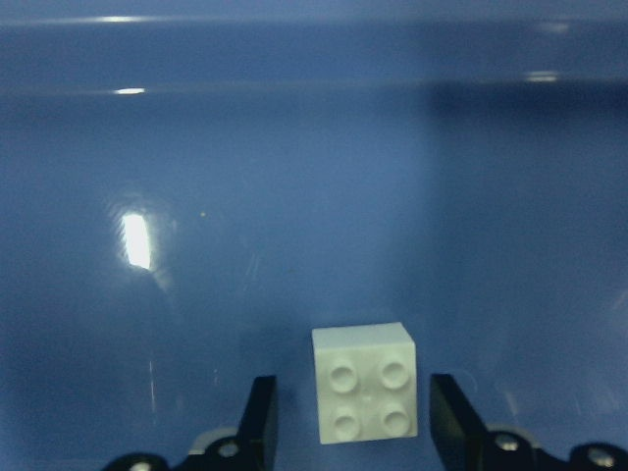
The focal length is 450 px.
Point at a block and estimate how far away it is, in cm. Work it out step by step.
Position in the image: (365, 363)
Edge pixels: (362, 326), (370, 439)
Size in the image = √((370 - 362)² + (439 - 326)²) = 113 px
True size ≈ 3.6 cm
Depth = focal length · true size / size in the image = 450 · 3.6 / 113 = 14.3 cm
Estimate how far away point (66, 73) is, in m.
0.14
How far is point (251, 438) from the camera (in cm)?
11.7
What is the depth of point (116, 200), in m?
0.15
